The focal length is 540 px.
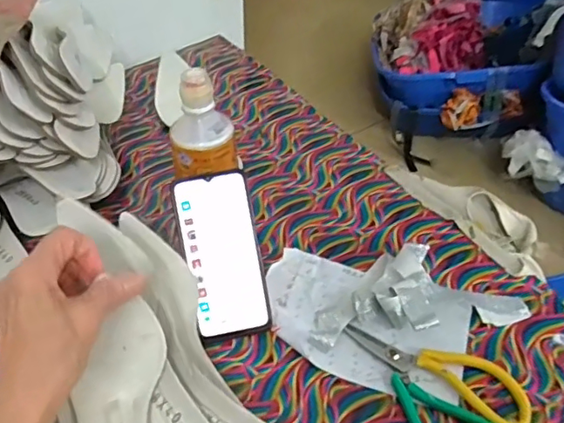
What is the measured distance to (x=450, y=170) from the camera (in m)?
1.879

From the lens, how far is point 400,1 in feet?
6.599

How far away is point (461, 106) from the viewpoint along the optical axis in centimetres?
175.9

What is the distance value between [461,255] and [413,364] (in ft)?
0.534

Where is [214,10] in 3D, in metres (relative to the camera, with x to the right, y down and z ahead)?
(-0.120, -0.337, 0.936)

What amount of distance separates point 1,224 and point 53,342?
36.9 cm

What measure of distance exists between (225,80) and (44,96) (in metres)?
0.375

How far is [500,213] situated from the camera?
75.7 cm

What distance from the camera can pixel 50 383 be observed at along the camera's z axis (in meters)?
0.293

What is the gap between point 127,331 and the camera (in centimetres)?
41.1

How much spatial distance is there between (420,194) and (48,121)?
44.1cm

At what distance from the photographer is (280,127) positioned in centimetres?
79.2

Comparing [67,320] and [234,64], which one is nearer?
[67,320]

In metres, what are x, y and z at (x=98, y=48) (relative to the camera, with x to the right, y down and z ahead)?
(-0.257, -0.225, 0.747)

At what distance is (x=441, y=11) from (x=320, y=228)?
4.717 feet

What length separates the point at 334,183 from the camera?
705mm

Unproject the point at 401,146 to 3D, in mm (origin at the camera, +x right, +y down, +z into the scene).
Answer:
(382, -207, 1869)

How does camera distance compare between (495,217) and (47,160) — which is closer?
(47,160)

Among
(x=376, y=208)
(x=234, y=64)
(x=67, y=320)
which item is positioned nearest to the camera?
(x=67, y=320)

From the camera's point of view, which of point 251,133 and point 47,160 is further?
point 251,133

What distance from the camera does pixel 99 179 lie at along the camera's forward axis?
0.600 meters

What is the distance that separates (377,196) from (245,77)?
321 millimetres

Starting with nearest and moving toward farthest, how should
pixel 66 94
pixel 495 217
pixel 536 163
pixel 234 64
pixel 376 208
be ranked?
pixel 66 94
pixel 376 208
pixel 495 217
pixel 234 64
pixel 536 163
